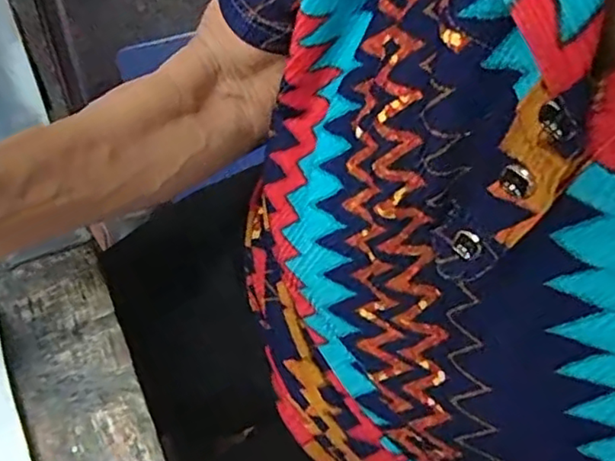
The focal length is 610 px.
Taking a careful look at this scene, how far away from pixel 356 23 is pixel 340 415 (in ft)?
0.634

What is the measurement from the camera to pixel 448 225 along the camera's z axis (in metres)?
0.241

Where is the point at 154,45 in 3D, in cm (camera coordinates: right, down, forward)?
(-31.1, -37.5, 120.5)

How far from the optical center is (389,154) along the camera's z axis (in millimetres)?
231

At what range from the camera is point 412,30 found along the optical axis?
0.700 feet

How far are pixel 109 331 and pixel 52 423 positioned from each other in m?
0.049

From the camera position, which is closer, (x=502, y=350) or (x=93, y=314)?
(x=502, y=350)

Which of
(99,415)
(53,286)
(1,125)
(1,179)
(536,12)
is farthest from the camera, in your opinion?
(1,125)

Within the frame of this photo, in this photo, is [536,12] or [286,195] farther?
[286,195]

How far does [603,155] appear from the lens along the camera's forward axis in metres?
0.184

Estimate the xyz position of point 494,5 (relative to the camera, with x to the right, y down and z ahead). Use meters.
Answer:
(0.053, -0.065, 0.182)

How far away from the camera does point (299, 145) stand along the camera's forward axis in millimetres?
302

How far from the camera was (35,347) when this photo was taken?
28.4cm

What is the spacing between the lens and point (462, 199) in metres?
0.231

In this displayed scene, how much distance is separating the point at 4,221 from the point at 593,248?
0.197 metres

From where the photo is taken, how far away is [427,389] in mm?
270

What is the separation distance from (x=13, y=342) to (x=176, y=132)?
0.129 m

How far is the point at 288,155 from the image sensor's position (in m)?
0.306

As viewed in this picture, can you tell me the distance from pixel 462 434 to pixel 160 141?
0.181m

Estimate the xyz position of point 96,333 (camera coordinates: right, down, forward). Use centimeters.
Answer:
(-10.4, 5.1, 29.0)

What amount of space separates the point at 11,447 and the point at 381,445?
175 millimetres

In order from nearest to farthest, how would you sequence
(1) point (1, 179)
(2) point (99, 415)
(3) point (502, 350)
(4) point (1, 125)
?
(1) point (1, 179)
(3) point (502, 350)
(2) point (99, 415)
(4) point (1, 125)

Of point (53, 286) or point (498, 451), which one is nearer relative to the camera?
point (498, 451)
